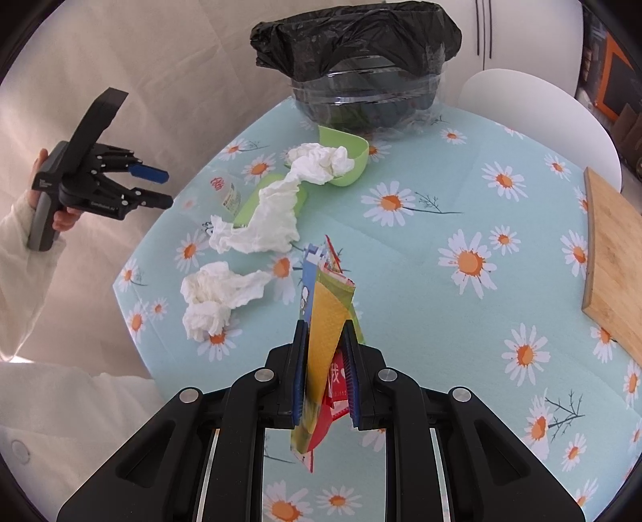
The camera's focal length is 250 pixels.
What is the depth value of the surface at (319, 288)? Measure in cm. 8.9 centimeters
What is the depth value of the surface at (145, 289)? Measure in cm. 29.8 centimeters
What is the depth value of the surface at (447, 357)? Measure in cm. 17.2 centimeters
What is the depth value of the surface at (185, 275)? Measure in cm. 28.4 centimeters
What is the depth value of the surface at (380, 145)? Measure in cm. 29.8 centimeters
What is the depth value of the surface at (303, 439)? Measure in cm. 9.2 centimeters
